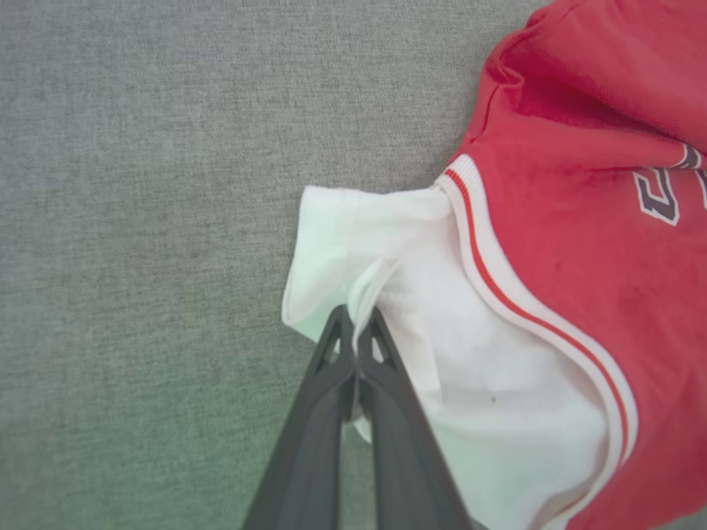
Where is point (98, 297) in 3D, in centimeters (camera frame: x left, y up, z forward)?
(8.1, -1.0, 11.5)

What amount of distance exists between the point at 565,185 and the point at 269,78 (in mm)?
125

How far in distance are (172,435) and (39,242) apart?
75 mm

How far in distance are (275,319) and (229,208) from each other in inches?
1.62

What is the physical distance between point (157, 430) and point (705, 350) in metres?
0.21

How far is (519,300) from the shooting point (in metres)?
0.13

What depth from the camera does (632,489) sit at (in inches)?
4.89

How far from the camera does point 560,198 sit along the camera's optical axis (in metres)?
0.14

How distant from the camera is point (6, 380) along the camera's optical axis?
10.8 cm

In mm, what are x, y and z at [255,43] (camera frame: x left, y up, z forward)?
(38, 86, 137)

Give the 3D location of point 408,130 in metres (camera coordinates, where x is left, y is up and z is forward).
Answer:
(-0.021, 0.052, 0.137)

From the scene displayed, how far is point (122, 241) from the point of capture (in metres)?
0.12

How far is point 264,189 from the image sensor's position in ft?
0.42

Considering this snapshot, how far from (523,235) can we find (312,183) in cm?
8.2

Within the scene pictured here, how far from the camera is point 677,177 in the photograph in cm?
15.7

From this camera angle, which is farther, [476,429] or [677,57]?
[677,57]

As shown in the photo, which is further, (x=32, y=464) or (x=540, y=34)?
(x=540, y=34)

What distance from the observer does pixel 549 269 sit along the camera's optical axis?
136 mm

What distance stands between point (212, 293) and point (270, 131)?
6.1cm

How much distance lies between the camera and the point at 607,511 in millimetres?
125

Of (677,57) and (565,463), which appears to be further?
(677,57)
